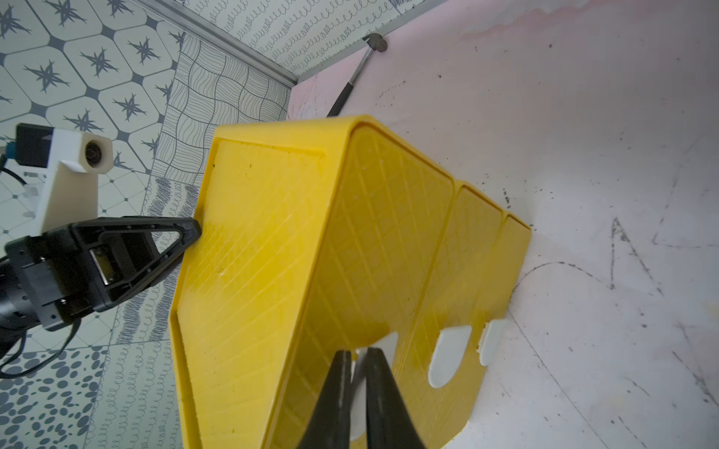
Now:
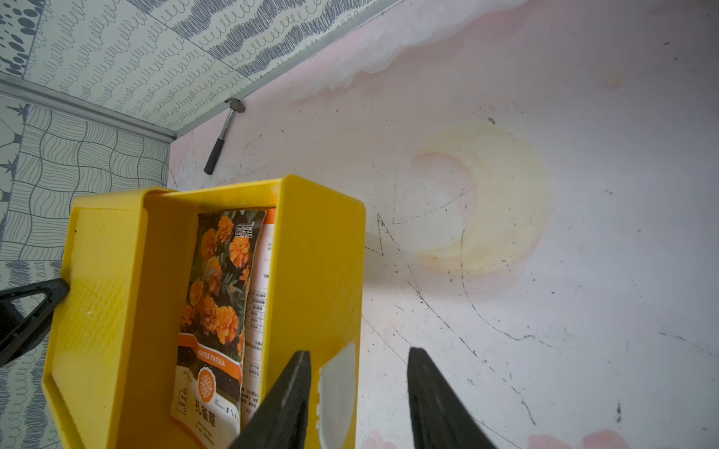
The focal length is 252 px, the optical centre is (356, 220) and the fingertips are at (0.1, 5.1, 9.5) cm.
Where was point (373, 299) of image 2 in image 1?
[573, 348]
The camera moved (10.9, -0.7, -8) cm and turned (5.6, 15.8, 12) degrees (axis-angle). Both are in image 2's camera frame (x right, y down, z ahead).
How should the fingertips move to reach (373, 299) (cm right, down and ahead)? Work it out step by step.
Same point in image 1: (573, 348)
Lens distortion: small
Corrected for the turn = (573, 348) rotated by (-5.6, -15.8, -12) degrees = (499, 318)
Parallax in x = 499 - 373 = 126 px
Pixels from centre = 499 - 356 = 143 px
Depth = (focal length * move right - pixels from centre * move ahead) / parallax = (252 * 10.9 - 143 * (-8)) / 126 = (2746.8 - (-1144)) / 126 = 3890.8 / 126 = 30.9 cm
Right of the camera ~ 2.1 cm
Down from the camera ~ 9.1 cm
Offset = (right, down, depth) - fingertips = (2.1, 9.1, 30.9) - (0.1, 5.1, 9.5) = (2.0, 4.0, 21.4) cm
Between the fingers? no
